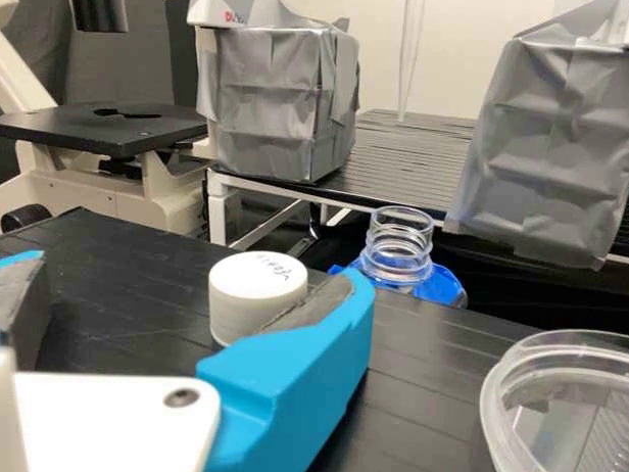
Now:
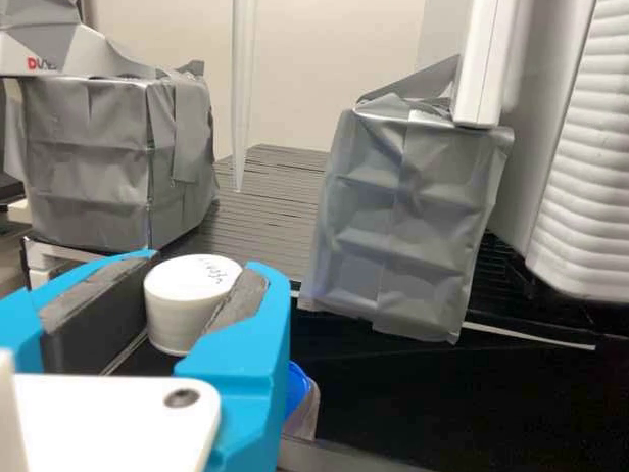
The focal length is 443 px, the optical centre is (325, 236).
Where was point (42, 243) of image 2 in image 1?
[222, 174]
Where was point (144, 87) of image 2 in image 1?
[319, 33]
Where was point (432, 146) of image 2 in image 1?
[597, 71]
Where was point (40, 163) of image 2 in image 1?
[227, 104]
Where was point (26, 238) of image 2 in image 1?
[209, 169]
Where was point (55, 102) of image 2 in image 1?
[244, 50]
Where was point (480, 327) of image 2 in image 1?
[626, 260]
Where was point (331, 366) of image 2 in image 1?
hidden
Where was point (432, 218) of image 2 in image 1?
[590, 142]
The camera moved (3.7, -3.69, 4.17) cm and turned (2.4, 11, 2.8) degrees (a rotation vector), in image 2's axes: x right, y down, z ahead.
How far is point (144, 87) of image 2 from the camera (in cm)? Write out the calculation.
Match in image 1: (319, 33)
Lens distortion: small
With the camera's turn undone = (319, 33) rotated by (-2.4, -11, -2.8) degrees = (224, 53)
Disparity in x = 224 - 144 = 80 px
Pixels from centre = 224 - 325 = -101 px
Depth = (focal length * move right - pixels from centre * move ahead) / disparity = (443 * 3.7 - (-101) * 4.17) / 80 = (1639.1 - (-421.17)) / 80 = 2060.27 / 80 = 25.8 cm
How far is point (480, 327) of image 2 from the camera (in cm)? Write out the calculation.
Match in image 1: (626, 260)
Lens distortion: small
With the camera's turn undone = (626, 260) rotated by (-2.4, -11, -2.8) degrees = (516, 264)
Disparity in y = 264 - 327 = -63 px
Pixels from centre = 264 - 236 = 28 px
Depth = (focal length * move down - pixels from centre * move ahead) / disparity = (443 * (-3.69) - 28 * 4.17) / (-63) = (-1634.67 - 116.76) / (-63) = -1751.43 / (-63) = 27.8 cm
